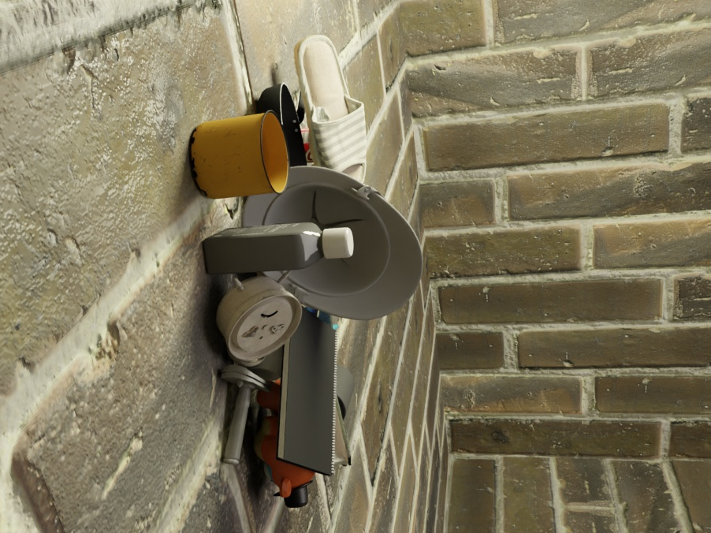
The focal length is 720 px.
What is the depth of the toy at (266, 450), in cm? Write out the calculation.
Edges: (257, 392), (302, 507)
True span ≈ 17.2 cm
Span in the image = √((302 − 257)² + (507 − 392)²) = 123 px
Distance from the camera = focal length × true span / span in the image = 720 × 17.2 / 123 = 100.7 cm
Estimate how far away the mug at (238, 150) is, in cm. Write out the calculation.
Edges: (189, 155), (288, 155)
True span ≈ 12.3 cm
Span in the image = 288 − 189 = 99 px
Distance from the camera = focal length × true span / span in the image = 720 × 12.3 / 99 = 89.5 cm
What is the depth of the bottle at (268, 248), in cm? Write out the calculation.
Edges: (203, 254), (353, 242)
True span ≈ 18.6 cm
Span in the image = √((353 − 203)² + (254 − 242)²) = 150 px
Distance from the camera = focal length × true span / span in the image = 720 × 18.6 / 150 = 89.3 cm
